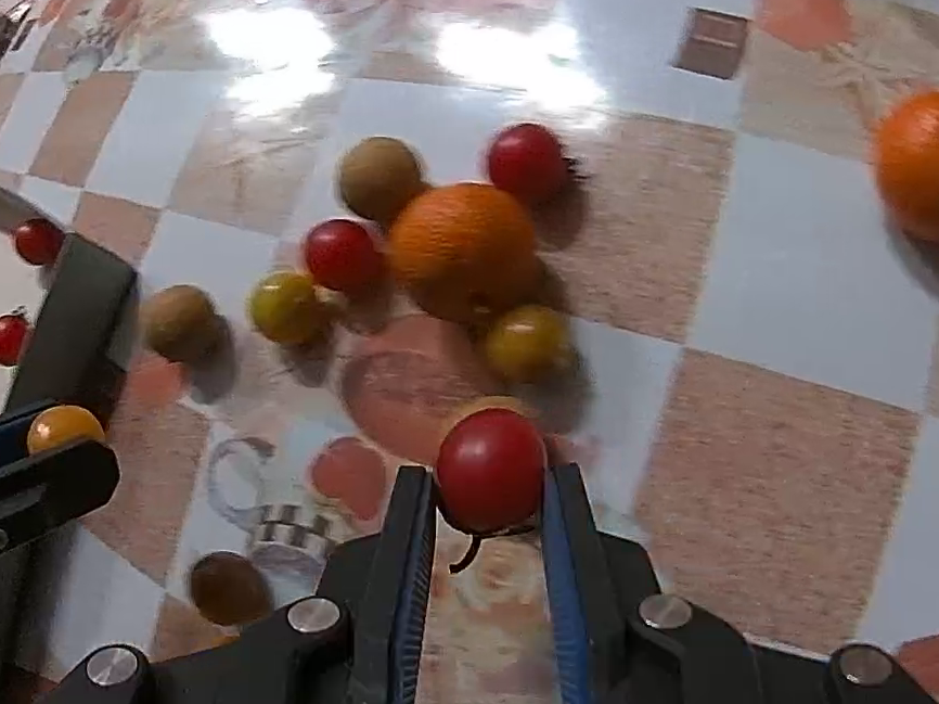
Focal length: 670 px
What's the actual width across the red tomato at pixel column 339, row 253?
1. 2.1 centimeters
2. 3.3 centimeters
1. 2.1 centimeters
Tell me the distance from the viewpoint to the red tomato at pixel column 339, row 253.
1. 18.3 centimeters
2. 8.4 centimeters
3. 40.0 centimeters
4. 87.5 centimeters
1. 18.3 centimeters
